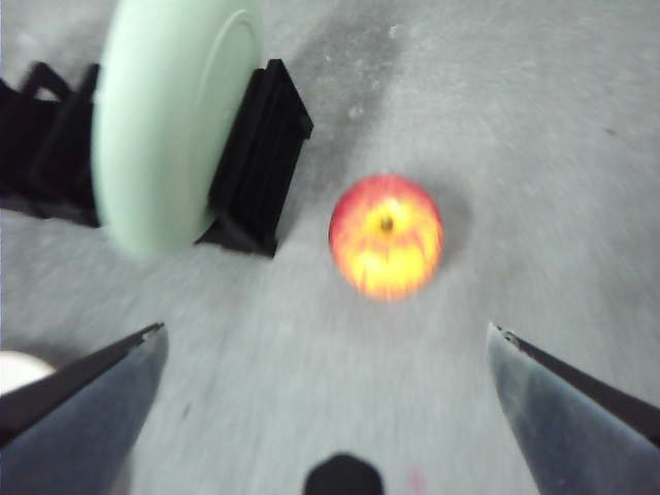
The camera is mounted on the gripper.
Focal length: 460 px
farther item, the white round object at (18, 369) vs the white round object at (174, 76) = the white round object at (18, 369)
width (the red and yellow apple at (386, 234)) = 0.072 m
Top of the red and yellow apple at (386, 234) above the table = 0.062 m
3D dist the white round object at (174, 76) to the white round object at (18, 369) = 0.270 m
